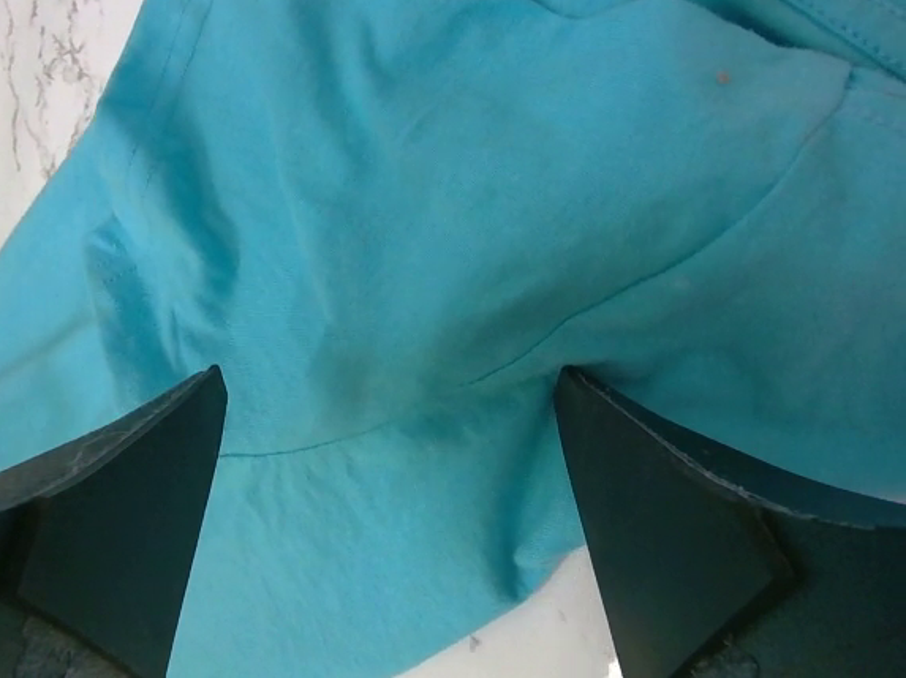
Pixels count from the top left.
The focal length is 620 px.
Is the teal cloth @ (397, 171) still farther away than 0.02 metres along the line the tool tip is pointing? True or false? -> True
